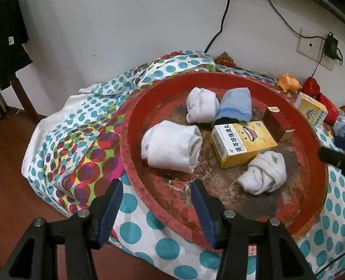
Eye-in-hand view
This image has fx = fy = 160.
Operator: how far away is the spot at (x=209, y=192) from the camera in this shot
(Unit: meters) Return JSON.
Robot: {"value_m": 0.182}
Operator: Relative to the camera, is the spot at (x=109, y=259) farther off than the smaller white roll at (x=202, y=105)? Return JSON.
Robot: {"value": true}
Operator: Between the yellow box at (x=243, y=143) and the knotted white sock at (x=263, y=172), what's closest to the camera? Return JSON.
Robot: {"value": "knotted white sock"}
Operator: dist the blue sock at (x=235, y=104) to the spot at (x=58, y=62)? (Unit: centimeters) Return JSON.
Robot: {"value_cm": 88.1}
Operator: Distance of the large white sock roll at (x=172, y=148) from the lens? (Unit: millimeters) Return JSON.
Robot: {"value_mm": 165}
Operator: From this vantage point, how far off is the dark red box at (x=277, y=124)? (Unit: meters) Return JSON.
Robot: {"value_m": 0.234}
